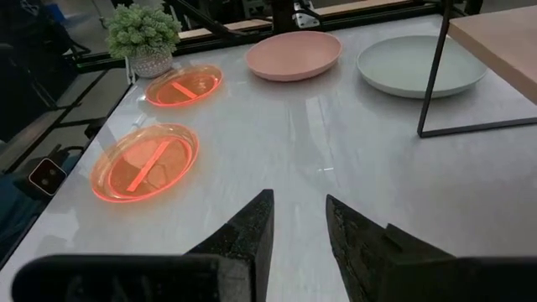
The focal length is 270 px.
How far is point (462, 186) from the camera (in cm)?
29.7
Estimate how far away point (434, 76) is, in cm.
30.5
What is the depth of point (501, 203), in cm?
27.6
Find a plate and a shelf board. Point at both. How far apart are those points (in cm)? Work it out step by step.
Plate: at (144, 164), depth ≈ 40.5 cm
Shelf board: at (497, 34), depth ≈ 23.0 cm
Difference across the image ≈ 39.7 cm
Depth difference = 40.5 - 23.0 = 17.5 cm
Total distance = √(difference across the image² + depth difference²) = √(39.7² + 17.5²) = 43.4 cm
